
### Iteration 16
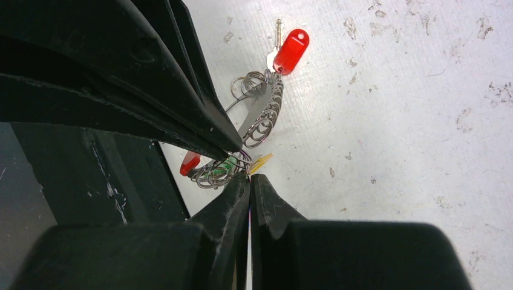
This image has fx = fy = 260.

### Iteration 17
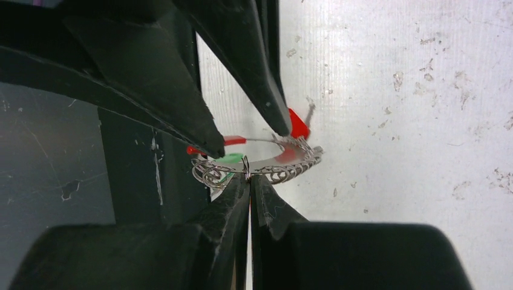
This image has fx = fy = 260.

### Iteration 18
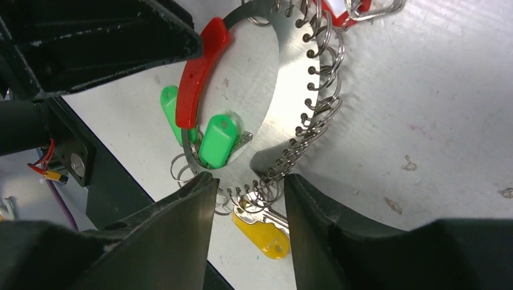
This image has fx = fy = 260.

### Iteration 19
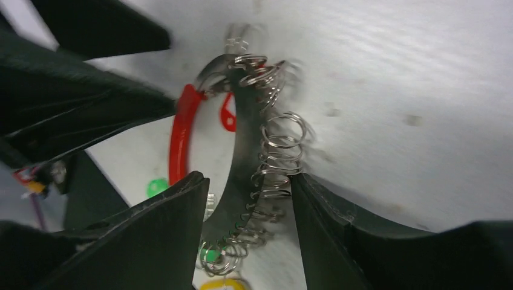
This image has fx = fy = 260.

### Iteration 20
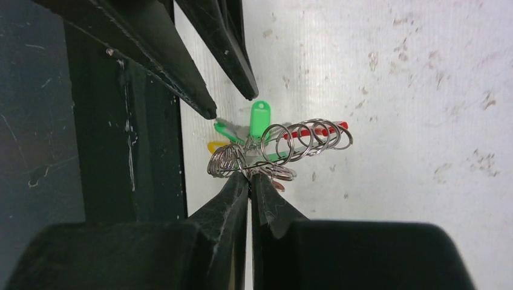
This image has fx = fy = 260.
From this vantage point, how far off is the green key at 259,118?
~299 mm

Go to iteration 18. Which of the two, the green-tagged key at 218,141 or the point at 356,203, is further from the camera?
the green-tagged key at 218,141

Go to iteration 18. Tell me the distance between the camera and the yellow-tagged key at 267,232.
~183 mm

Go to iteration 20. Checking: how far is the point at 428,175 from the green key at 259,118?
~207 mm

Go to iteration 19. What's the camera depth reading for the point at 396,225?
~73 mm

